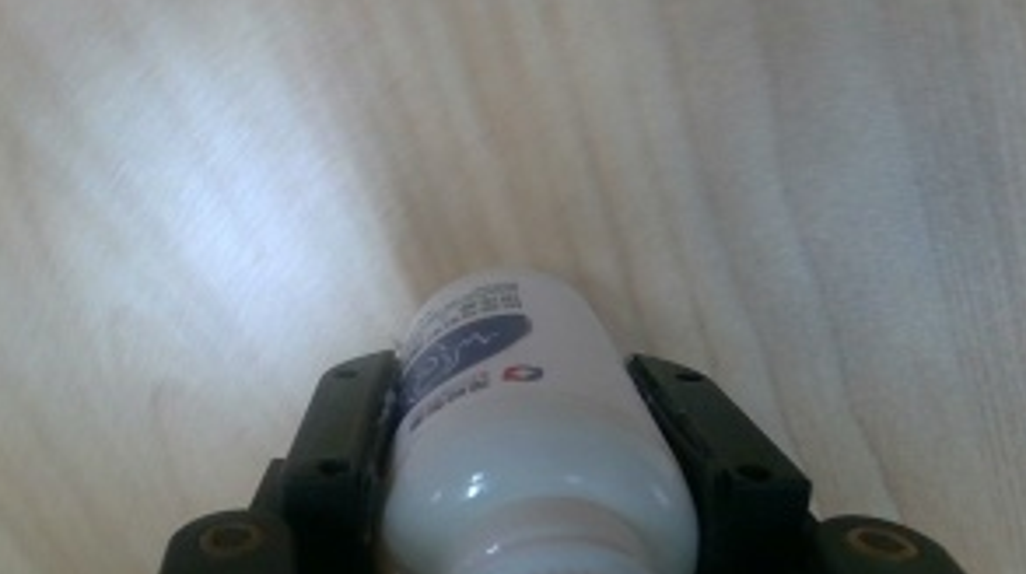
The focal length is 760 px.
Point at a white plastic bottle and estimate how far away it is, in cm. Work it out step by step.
Pixel: (541, 516)
Opposite edges: (383, 535), (695, 535)
Size in the image = 695 - 383 = 312 px
Physical size ≈ 3.1 cm
Distance from the camera = focal length · physical size / size in the image = 760 · 3.1 / 312 = 7.6 cm
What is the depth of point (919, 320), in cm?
13.0
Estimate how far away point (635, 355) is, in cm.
12.9
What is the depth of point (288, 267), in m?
0.129
